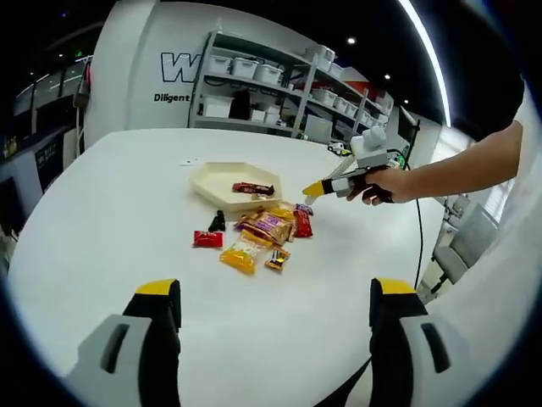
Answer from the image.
Estimate, in the real 3D scene, the distance from the purple candy at [304, 208] to the red-brown snack bar at [252, 188].
Answer: 12.6 centimetres
Estimate, in the real 3D scene, the distance from the spot at [239, 140] to the cream hexagonal tray at [212, 180].
Answer: 52.3 centimetres
Estimate, in the real 3D scene, the distance from the spot at [412, 237] to the spot at [392, 300].
Answer: 52.5 centimetres
Estimate, in the real 3D scene, the distance from the spot at [392, 108] to the small red packet at [207, 239].
Answer: 593.3 centimetres
Estimate, in the real 3D scene, the distance from the spot at [357, 71] to the spot at [378, 275].
Answer: 455.0 centimetres
Find the distance between the spot at [392, 108] and the camera.
Answer: 393.2 centimetres
